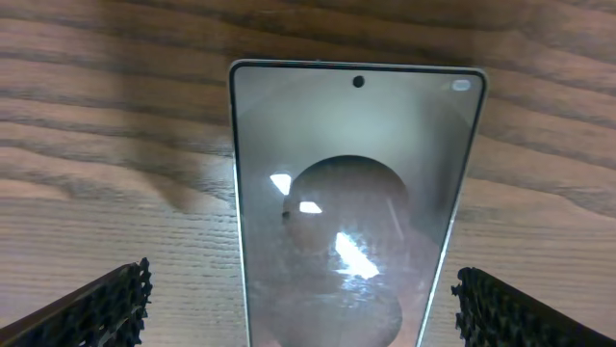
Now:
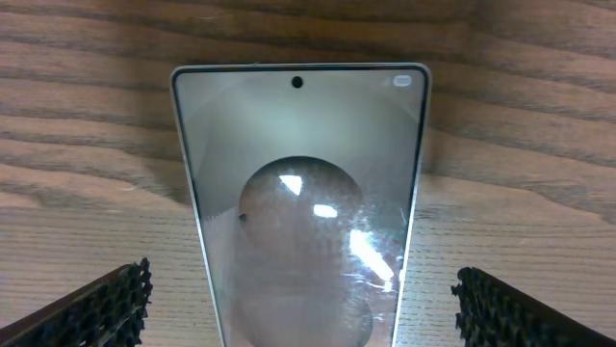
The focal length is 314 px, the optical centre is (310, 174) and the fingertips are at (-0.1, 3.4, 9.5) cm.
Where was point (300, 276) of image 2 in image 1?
[337, 274]
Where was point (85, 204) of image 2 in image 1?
[117, 198]
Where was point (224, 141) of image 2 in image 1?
[277, 137]
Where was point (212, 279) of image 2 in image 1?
[246, 276]
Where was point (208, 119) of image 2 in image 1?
[263, 113]
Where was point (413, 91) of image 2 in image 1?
[470, 95]
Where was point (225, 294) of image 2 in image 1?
[258, 292]
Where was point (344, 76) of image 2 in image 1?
[405, 78]
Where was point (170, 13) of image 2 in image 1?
[230, 5]
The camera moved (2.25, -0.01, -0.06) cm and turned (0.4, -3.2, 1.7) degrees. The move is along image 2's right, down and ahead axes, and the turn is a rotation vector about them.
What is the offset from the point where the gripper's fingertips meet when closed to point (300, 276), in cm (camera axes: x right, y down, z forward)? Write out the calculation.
In image 1: (337, 274)
Lens distortion: small
Corrected for the turn = (337, 274) rotated by (-0.4, 3.2, -1.7) degrees = (358, 276)
Shift in x = 358 − 300 = 58 px
Pixels from centre = 358 − 310 = 48 px
Depth = (focal length × move right − pixels from centre × move ahead) / shift = (314 × 2.25 − 48 × (-0.06)) / 58 = (706.5 − (-2.88)) / 58 = 709.38 / 58 = 12.2 cm
Right of the camera = (x − centre x) × depth / focal length = (300 − 310) × 12.2 / 314 = -0.4 cm
Down from the camera = (y − centre y) × depth / focal length = (276 − 174) × 12.2 / 314 = 4.0 cm
Offset = (right, down, depth) − fingertips = (-0.4, 4.0, 12.2) − (-0.1, 3.4, 9.5) = (-0.3, 0.6, 2.7) cm
Is that point where the fingertips would close? no
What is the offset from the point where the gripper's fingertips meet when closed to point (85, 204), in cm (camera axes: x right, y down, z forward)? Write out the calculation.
In image 1: (117, 198)
Lens distortion: small
Corrected for the turn = (117, 198) rotated by (-0.4, 3.2, -1.7) degrees = (141, 205)
Shift in x = 141 − 85 = 56 px
Pixels from centre = 141 − 310 = -169 px
Depth = (focal length × move right − pixels from centre × move ahead) / shift = (314 × 2.25 − (-169) × (-0.06)) / 56 = (706.5 − 10.14) / 56 = 696.36 / 56 = 12.4 cm
Right of the camera = (x − centre x) × depth / focal length = (85 − 310) × 12.4 / 314 = -8.9 cm
Down from the camera = (y − centre y) × depth / focal length = (204 − 174) × 12.4 / 314 = 1.2 cm
Offset = (right, down, depth) − fingertips = (-8.9, 1.2, 12.4) − (-0.1, 3.4, 9.5) = (-8.8, -2.2, 2.9) cm
Is that point where the fingertips would close? no
